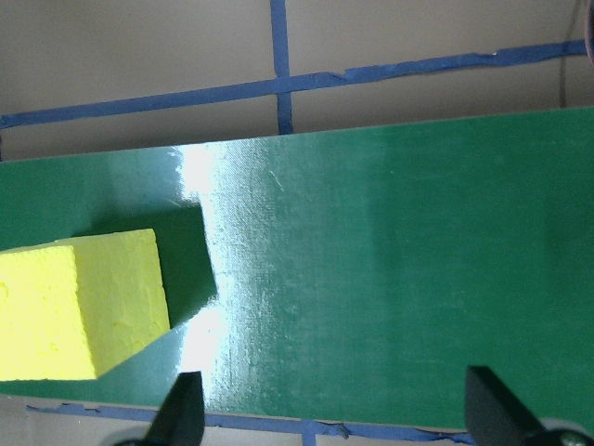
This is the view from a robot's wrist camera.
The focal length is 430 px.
[request] i need the depth for the surface at (111, 276)
(in inches) Digits only.
[reply] 8.1
[request] What distance separates the surface at (74, 378) from the camera, in inches? Digits only.
[reply] 7.5
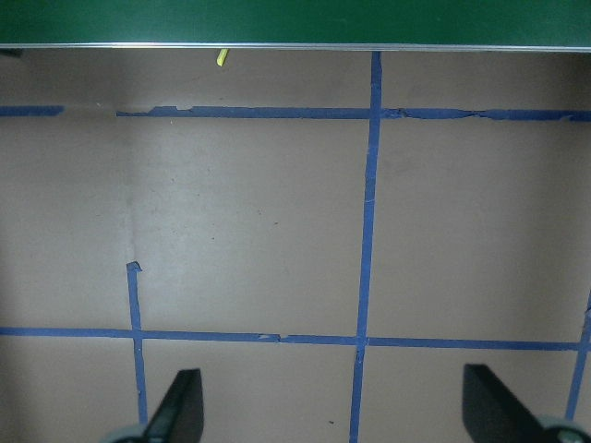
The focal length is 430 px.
[request] i need the depth for the surface at (249, 131)
(in inches) Digits only.
[reply] 16.3
[request] What distance separates the surface at (235, 86) from the camera, in inches? Digits only.
[reply] 16.0
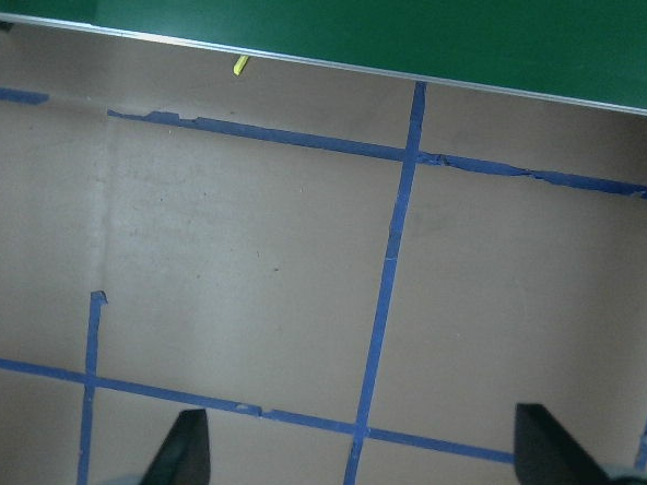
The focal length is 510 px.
[request] i need the depth for the surface at (362, 381)
(in inches) Digits only.
[reply] 17.3
[request] What distance separates the surface at (618, 166) from the camera, in inches? Digits only.
[reply] 15.4
